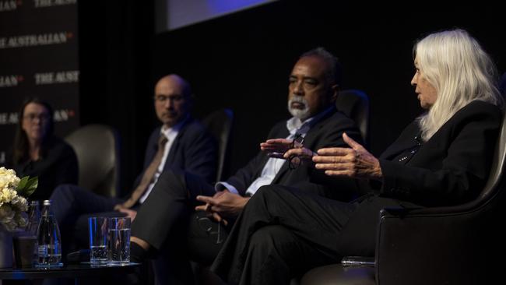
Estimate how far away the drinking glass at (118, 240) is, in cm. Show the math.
Endpoints: (119, 217), (119, 264)
True size ≈ 16.6 cm
Apparent size = 264 - 217 = 47 px
Focal length ≈ 1610 px
Distance = focal length × true size / apparent size = 1610 × 16.6 / 47 = 568.6 cm
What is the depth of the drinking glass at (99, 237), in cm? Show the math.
Endpoints: (97, 216), (99, 264)
True size ≈ 17.2 cm
Apparent size = √((99 - 97)² + (264 - 216)²) = 48 px
Distance = focal length × true size / apparent size = 1610 × 17.2 / 48 = 576.9 cm
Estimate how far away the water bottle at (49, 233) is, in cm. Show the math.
Endpoints: (46, 200), (50, 267)
True size ≈ 24.0 cm
Apparent size = √((50 - 46)² + (267 - 200)²) = 67 px
Distance = focal length × true size / apparent size = 1610 × 24.0 / 67 = 576.7 cm
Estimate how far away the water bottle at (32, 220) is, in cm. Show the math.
Endpoints: (36, 200), (31, 235)
True size ≈ 12.7 cm
Apparent size = √((36 - 31)² + (235 - 200)²) = 35 px
Distance = focal length × true size / apparent size = 1610 × 12.7 / 35 = 584.2 cm
